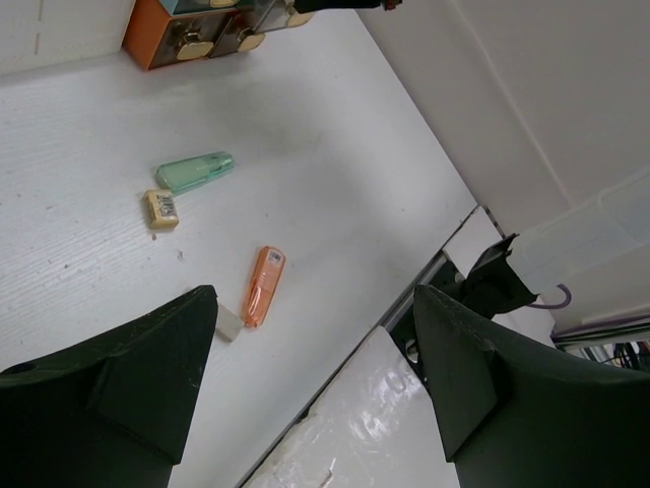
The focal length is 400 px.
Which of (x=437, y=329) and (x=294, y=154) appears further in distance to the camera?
(x=294, y=154)

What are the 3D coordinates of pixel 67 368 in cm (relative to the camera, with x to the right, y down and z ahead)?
(-4.8, 2.2, 7.3)

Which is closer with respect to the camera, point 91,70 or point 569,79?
point 91,70

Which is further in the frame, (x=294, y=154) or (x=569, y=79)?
(x=569, y=79)

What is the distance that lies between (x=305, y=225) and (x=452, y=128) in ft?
1.396

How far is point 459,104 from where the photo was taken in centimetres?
71.0

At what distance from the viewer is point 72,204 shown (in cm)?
31.3

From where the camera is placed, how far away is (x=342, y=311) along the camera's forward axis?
451 mm

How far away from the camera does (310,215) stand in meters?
0.473

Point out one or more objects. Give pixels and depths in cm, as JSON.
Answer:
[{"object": "orange tube", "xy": [264, 286], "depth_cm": 38.5}]

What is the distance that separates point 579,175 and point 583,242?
356 millimetres

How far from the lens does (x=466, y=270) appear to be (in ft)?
2.089

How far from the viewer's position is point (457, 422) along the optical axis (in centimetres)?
10.0

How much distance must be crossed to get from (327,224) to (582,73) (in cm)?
46.7

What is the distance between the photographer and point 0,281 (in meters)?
0.268

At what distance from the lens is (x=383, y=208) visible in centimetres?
56.5

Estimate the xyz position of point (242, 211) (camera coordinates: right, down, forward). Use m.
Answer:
(-0.089, -0.039, 0.412)

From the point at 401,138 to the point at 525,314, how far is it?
388 mm
